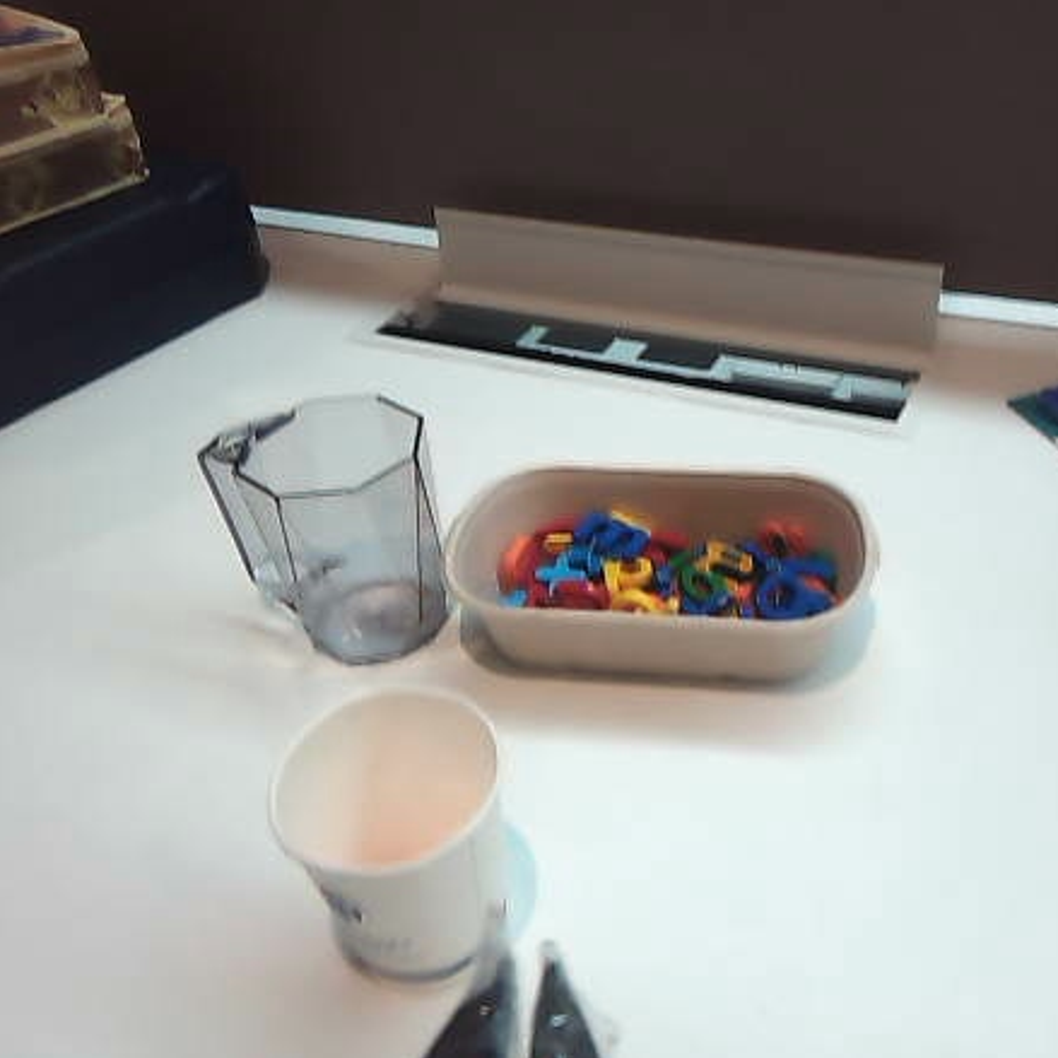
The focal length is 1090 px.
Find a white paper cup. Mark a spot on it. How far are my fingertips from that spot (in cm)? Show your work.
Where the fingertips would meet: at (523, 975), depth ≈ 9.6 cm
White paper cup: at (384, 794), depth ≈ 38.1 cm
Ahead = object depth - fingertip depth = 38.1 - 9.6 = 28.5 cm
Right of the fingertips ≈ -7.5 cm
Down from the fingertips ≈ 4.8 cm
Straight-line distance = √(ahead² + right² + down²) = √(28.5² + (-7.5)² + 4.8²) = 29.9 cm
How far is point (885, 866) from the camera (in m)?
0.40
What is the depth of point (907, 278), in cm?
67.1
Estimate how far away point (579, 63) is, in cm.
71.4
